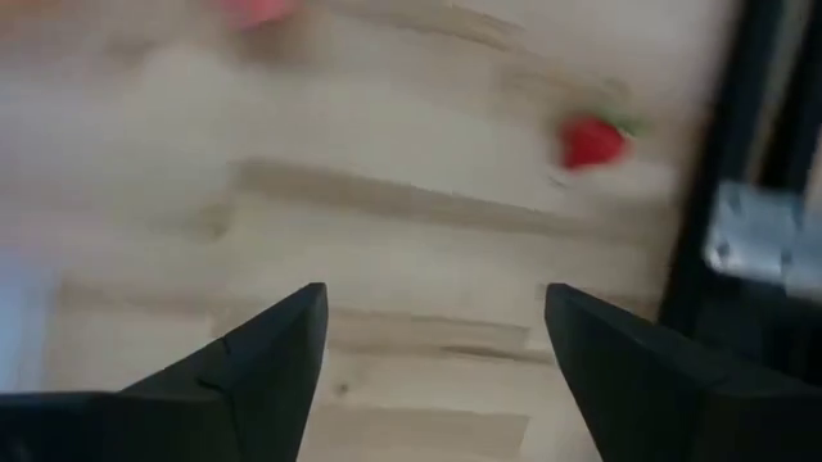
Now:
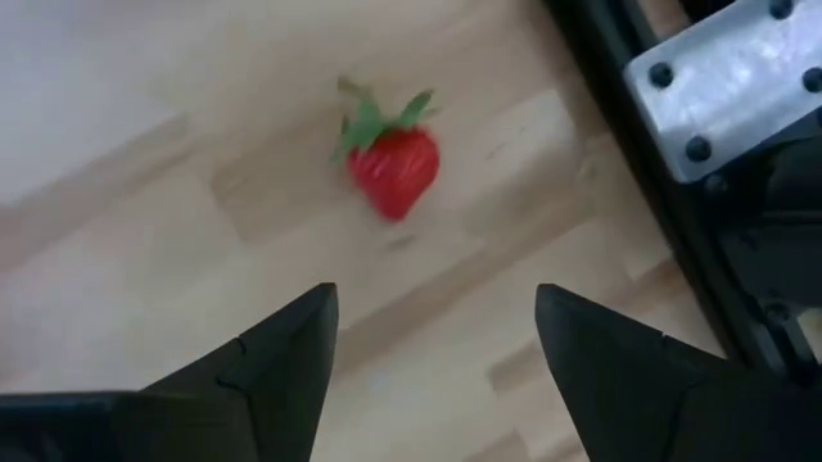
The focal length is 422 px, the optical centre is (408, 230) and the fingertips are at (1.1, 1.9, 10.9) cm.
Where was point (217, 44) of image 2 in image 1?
out of view
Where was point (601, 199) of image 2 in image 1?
[652, 241]
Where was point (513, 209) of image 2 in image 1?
[612, 215]
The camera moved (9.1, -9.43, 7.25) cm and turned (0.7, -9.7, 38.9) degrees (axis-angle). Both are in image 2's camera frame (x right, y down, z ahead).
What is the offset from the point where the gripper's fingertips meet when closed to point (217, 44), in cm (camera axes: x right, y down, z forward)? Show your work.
Same point in image 1: out of view, so can't triangulate
Depth by eye ≈ 15.6 cm
Right of the camera = (x − centre x) × depth ÷ focal length = (217 − 408) × 15.6 ÷ 422 = -7.1 cm
Down from the camera = (y − centre y) × depth ÷ focal length = (44 − 230) × 15.6 ÷ 422 = -6.9 cm
From the fingertips = (right, down, depth) − fingertips = (-7.1, -6.9, 15.6) − (1.1, 1.9, 10.9) = (-8.2, -8.8, 4.7) cm
Would the fingertips close on that exact spot? no
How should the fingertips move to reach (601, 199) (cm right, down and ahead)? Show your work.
Same point in image 1: (652, 241)
Lens distortion: small
Corrected for the turn = (652, 241) rotated by (-0.7, 9.7, -38.9) degrees = (699, 49)
Parallax in y = 49 − 199 = -150 px
Pixels from centre = 49 − 230 = -181 px
Depth = (focal length × move down − pixels from centre × move ahead) ÷ parallax = (422 × (-9.43) − (-181) × 7.25) ÷ (-150) = (-3979.46 − (-1312.25)) ÷ (-150) = -2667.21 ÷ (-150) = 17.8 cm
Right of the camera = (x − centre x) × depth ÷ focal length = (601 − 408) × 17.8 ÷ 422 = 8.1 cm
Down from the camera = (y − centre y) × depth ÷ focal length = (199 − 230) × 17.8 ÷ 422 = -1.3 cm
From the fingertips = (right, down, depth) − fingertips = (8.1, -1.3, 17.8) − (1.1, 1.9, 10.9) = (7.0, -3.2, 6.9) cm
Would the fingertips close on that exact spot? no
